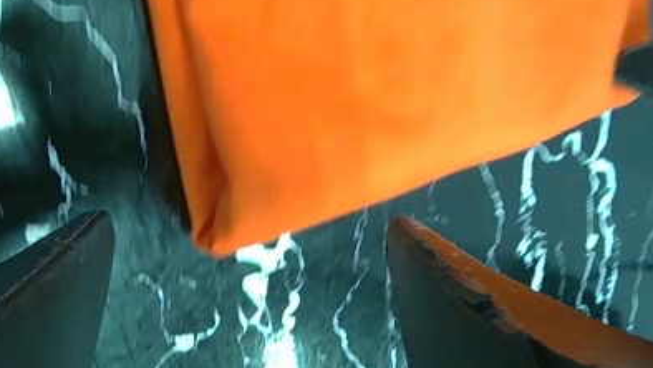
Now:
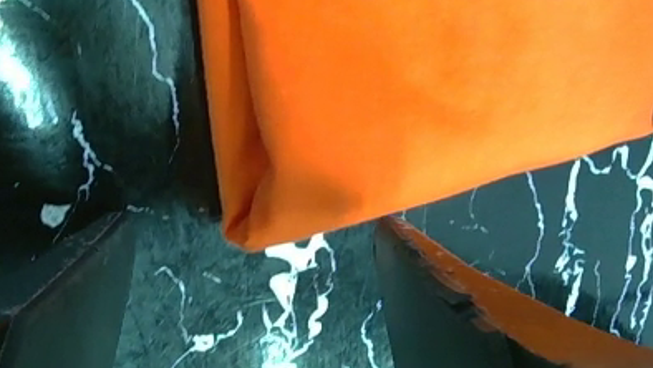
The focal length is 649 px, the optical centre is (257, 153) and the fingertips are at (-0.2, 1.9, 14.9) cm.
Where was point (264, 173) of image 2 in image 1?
[224, 185]
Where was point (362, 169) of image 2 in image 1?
[316, 175]
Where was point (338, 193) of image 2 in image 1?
[296, 198]
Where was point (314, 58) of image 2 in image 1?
[262, 79]
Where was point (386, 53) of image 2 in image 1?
[330, 69]
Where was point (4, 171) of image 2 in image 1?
out of view
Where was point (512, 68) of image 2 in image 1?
[451, 73]
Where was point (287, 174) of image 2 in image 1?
[246, 185]
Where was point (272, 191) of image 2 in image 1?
[233, 201]
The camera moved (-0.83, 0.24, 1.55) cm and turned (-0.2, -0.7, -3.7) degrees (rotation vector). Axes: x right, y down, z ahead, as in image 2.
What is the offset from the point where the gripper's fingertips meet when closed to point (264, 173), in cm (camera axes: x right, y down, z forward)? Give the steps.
In image 1: (224, 185)
Lens distortion: small
With the camera's turn undone = (224, 185) rotated by (0.2, 0.7, 3.7) degrees = (230, 181)
Parallax in x = 230 - 264 = -34 px
Pixels from centre = 230 - 257 = -27 px
Depth = (focal length × move right - pixels from centre × move ahead) / parallax = (649 × (-0.83) - (-27) × 1.55) / (-34) = (-538.67 - (-41.85)) / (-34) = -496.82 / (-34) = 14.6 cm
Right of the camera = (x - centre x) × depth / focal length = (264 - 257) × 14.6 / 649 = 0.2 cm
Down from the camera = (y - centre y) × depth / focal length = (173 - 153) × 14.6 / 649 = 0.4 cm
Offset = (right, down, depth) - fingertips = (0.2, 0.4, 14.6) - (-0.2, 1.9, 14.9) = (0.4, -1.5, -0.3) cm
If I closed now, would that point be between the fingertips? maybe
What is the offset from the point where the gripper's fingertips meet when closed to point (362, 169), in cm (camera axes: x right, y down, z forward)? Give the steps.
In image 1: (316, 175)
Lens distortion: small
With the camera's turn undone = (316, 175) rotated by (0.2, 0.7, 3.7) degrees = (323, 177)
Parallax in x = 323 - 362 = -39 px
Pixels from centre = 323 - 257 = 66 px
Depth = (focal length × move right - pixels from centre × move ahead) / parallax = (649 × (-0.83) - 66 × 1.55) / (-39) = (-538.67 - 102.3) / (-39) = -640.97 / (-39) = 16.4 cm
Right of the camera = (x - centre x) × depth / focal length = (362 - 257) × 16.4 / 649 = 2.7 cm
Down from the camera = (y - centre y) × depth / focal length = (169 - 153) × 16.4 / 649 = 0.4 cm
Offset = (right, down, depth) - fingertips = (2.7, 0.4, 16.4) - (-0.2, 1.9, 14.9) = (2.9, -1.5, 1.5) cm
If I closed now, would that point be between the fingertips? no
